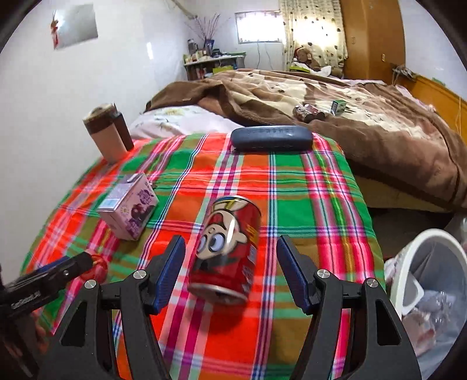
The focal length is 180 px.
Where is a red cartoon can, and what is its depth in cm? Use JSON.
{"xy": [222, 269], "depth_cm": 11.1}
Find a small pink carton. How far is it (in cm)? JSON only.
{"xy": [127, 209], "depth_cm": 17.5}
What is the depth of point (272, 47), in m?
1.801
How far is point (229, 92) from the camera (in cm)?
71.7
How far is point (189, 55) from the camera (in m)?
1.862
